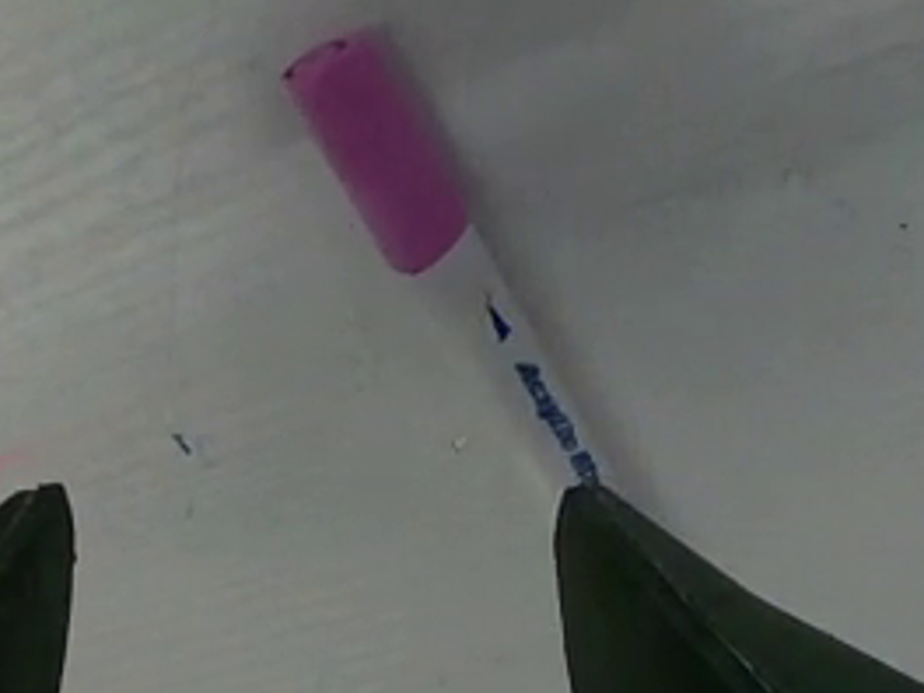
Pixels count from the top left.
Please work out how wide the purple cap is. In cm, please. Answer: 1.4 centimeters
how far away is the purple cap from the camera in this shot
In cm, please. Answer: 17.8 centimeters
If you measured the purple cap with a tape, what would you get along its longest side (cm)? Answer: 3.2 centimeters
